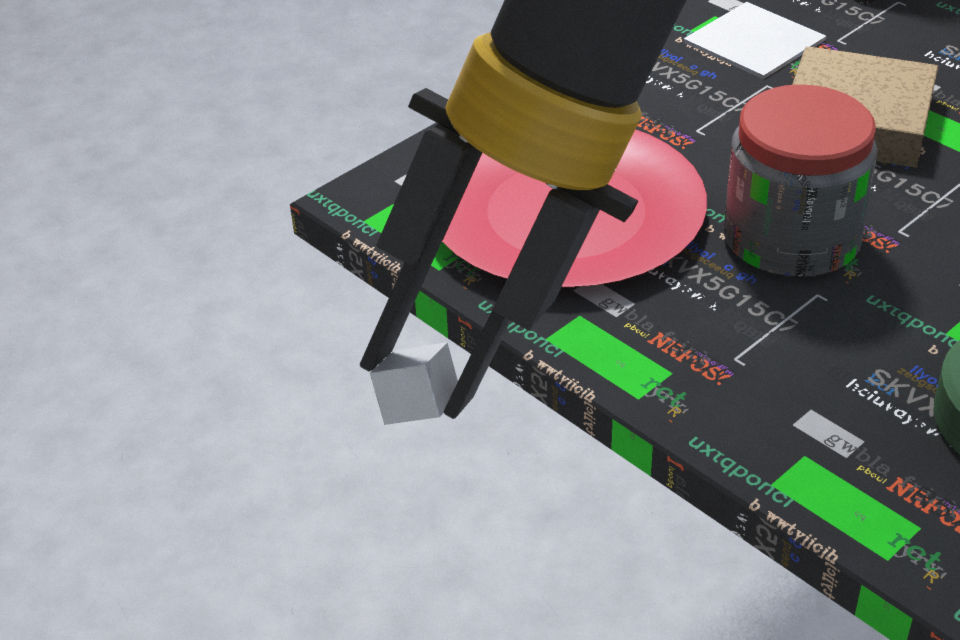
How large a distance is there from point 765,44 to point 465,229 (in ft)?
1.086

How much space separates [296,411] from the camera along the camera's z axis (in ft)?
6.478

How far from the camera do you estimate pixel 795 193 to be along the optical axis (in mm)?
890

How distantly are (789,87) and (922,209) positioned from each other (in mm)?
137

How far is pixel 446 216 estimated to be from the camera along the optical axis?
1.780ft

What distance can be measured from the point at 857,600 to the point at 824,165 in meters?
0.265

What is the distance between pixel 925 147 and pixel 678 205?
199mm

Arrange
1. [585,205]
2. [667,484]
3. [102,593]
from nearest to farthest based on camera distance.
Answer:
[585,205] → [667,484] → [102,593]

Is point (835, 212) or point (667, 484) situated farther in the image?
point (835, 212)

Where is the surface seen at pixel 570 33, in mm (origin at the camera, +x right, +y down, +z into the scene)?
(30, -94, 479)

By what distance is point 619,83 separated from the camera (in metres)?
0.491

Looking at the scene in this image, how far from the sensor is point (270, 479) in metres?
1.883

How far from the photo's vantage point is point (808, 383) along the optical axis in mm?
866

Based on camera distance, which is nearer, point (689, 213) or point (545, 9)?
point (545, 9)

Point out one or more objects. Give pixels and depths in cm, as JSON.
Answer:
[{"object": "jar", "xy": [800, 180], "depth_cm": 88.6}]

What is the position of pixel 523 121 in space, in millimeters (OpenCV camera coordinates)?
(15, -66, 489)

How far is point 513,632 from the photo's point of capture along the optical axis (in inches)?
66.56

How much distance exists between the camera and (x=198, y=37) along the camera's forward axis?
2.725m
